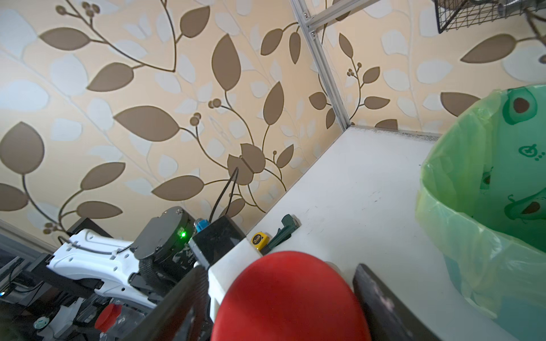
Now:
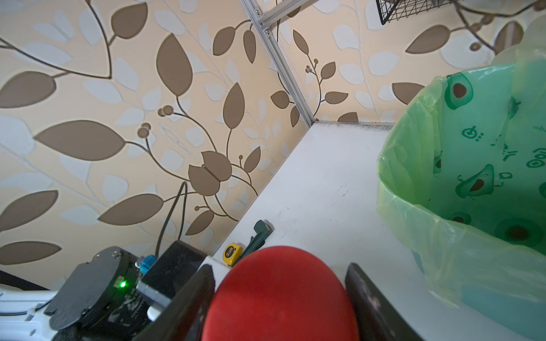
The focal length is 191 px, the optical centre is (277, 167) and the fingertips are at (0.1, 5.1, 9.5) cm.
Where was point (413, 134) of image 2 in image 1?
[462, 145]
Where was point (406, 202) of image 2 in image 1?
[449, 209]
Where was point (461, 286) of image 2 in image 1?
[502, 296]
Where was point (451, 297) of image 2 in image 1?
[489, 305]
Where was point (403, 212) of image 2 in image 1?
[445, 218]
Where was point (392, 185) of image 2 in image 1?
[435, 192]
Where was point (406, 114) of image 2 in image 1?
[457, 125]
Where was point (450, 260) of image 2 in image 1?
[491, 269]
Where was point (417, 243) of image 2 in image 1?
[457, 251]
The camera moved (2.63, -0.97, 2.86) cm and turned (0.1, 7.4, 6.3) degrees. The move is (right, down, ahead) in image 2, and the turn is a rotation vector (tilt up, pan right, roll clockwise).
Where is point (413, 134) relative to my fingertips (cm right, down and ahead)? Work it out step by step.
In image 1: (462, 145)
Lens distortion: small
With the camera's turn undone = (462, 145) rotated by (-0.1, -7.4, -6.3) degrees = (416, 131)
Shift in x = 416 - 413 = 3 px, too small to triangulate
Estimated depth ≈ 25.9 cm
Right of the camera ≈ 18.4 cm
Down from the camera ≈ -4.1 cm
Offset = (right, down, depth) - fingertips = (18.4, -4.1, 25.9) - (0.1, 5.1, 9.5) = (18.3, -9.2, 16.4) cm
Would closing now pinch that exact spot? no
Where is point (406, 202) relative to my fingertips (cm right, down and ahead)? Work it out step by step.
In image 1: (449, 209)
Lens distortion: small
With the camera's turn undone = (449, 209) rotated by (-0.1, -7.4, -6.3) degrees = (412, 189)
Shift in y = 189 - 202 = -13 px
Pixels from centre = 189 - 167 = 22 px
Depth = (focal length * move down - pixels from centre * move ahead) / shift = (191 * (-0.97) - 22 * 2.86) / (-13) = (-185.27 - 62.92) / (-13) = -248.19 / (-13) = 19.1 cm
Right of the camera ≈ 12.9 cm
Down from the camera ≈ 3.3 cm
Offset = (right, down, depth) - fingertips = (12.9, 3.3, 19.1) - (0.1, 5.1, 9.5) = (12.8, -1.8, 9.6) cm
Would closing now pinch that exact spot? no
